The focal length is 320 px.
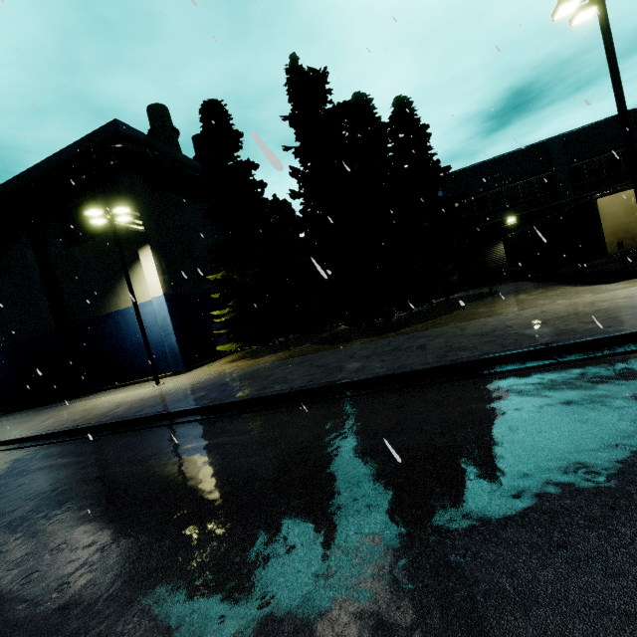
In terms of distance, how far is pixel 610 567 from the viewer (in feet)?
7.40

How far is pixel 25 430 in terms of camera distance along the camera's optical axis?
522 inches

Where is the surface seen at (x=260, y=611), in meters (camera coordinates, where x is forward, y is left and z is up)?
(2.62, 0.48, -2.41)

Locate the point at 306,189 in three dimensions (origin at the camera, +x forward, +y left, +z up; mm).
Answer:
(20125, 786, 8144)

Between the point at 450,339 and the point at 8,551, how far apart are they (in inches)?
400

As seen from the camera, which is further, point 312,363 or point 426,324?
point 426,324

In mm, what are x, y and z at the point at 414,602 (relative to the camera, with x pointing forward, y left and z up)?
(2369, -714, -2114)

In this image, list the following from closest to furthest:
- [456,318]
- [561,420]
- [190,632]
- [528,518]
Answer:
[190,632], [528,518], [561,420], [456,318]

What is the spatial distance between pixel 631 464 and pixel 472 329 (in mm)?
7312

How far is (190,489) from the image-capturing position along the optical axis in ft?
16.5

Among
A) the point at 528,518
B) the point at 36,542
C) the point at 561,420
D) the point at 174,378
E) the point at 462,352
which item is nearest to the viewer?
the point at 528,518

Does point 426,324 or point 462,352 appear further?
point 426,324

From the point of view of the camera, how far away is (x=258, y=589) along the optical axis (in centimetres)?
284

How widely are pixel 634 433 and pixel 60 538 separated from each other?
7574mm

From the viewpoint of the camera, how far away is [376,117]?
59.6 ft

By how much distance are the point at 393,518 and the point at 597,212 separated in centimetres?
1525

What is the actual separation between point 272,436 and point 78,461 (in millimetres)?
5556

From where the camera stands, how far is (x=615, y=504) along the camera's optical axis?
2.76m

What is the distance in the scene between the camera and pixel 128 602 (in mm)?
3072

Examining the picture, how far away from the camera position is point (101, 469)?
7.01 m

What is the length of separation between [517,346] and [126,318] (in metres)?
23.0

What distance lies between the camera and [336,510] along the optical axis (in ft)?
11.9

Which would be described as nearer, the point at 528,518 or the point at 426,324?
the point at 528,518
